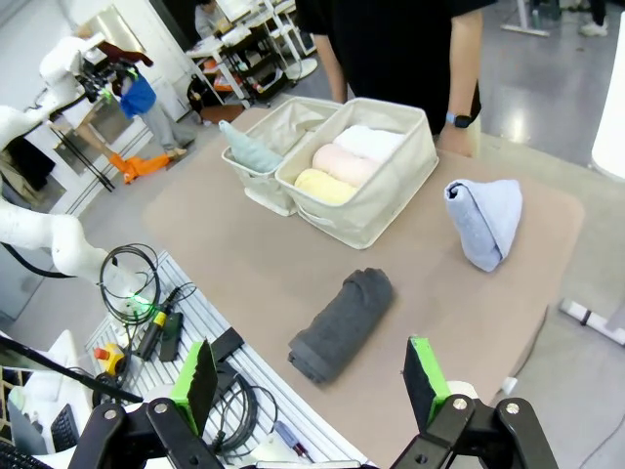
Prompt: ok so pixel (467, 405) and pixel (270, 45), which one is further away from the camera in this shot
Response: Pixel (270, 45)

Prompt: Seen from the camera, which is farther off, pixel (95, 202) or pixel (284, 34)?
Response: Pixel (95, 202)

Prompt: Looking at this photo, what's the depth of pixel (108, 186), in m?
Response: 3.76 metres

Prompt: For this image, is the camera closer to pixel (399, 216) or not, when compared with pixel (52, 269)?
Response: Yep

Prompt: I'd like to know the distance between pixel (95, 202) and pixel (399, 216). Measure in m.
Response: 4.26 metres

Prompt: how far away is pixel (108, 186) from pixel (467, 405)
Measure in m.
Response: 4.51 metres

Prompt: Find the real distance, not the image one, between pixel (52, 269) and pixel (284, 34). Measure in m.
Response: 3.69 metres

